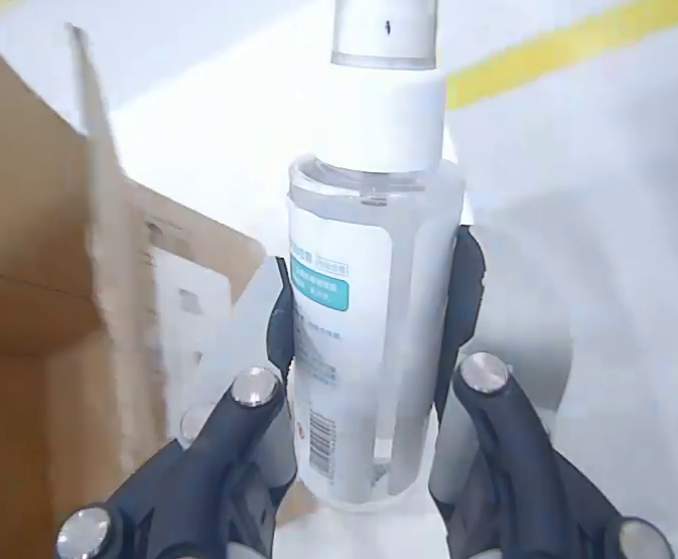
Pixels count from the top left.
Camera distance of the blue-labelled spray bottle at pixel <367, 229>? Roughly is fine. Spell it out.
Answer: ninety-five millimetres
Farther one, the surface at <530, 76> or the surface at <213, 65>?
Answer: the surface at <530, 76>
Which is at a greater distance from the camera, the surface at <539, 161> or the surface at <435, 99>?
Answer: the surface at <539, 161>
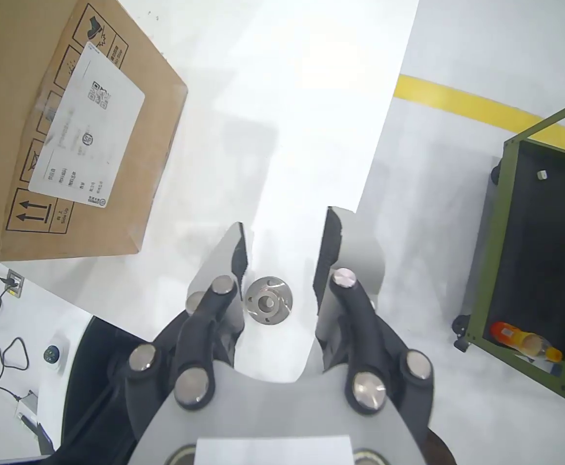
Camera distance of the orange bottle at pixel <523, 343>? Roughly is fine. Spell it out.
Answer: five hundred eighty-five millimetres
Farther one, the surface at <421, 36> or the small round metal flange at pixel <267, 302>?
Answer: the surface at <421, 36>
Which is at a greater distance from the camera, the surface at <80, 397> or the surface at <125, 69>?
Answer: the surface at <80, 397>
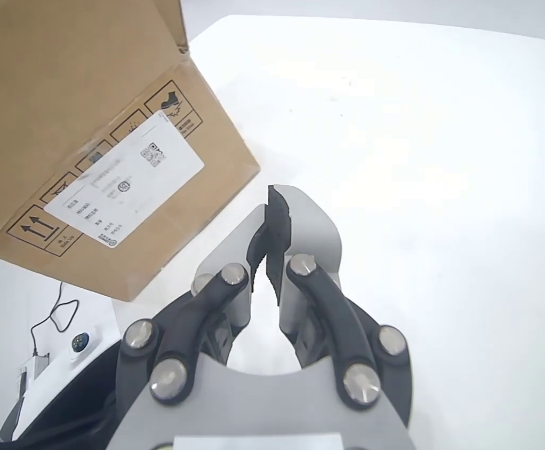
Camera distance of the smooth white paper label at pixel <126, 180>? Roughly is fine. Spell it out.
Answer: two hundred forty-one millimetres
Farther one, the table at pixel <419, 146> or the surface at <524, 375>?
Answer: the table at pixel <419, 146>
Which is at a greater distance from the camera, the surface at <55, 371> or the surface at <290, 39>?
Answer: the surface at <55, 371>
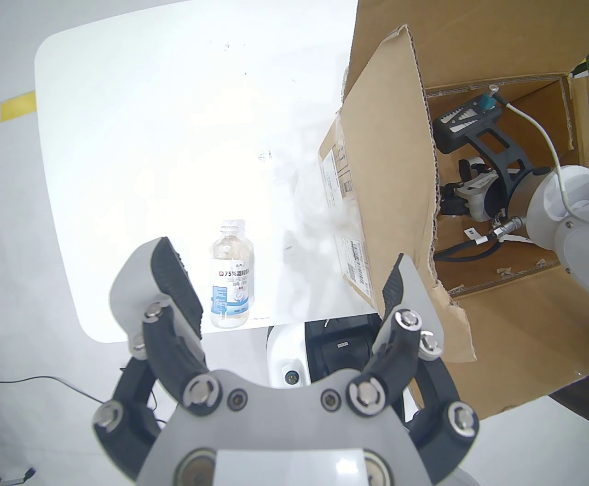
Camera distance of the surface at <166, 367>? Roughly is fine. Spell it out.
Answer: sixty-eight millimetres
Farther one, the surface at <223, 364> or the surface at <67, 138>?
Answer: the surface at <223, 364>
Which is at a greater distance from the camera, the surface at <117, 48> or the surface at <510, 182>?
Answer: the surface at <117, 48>
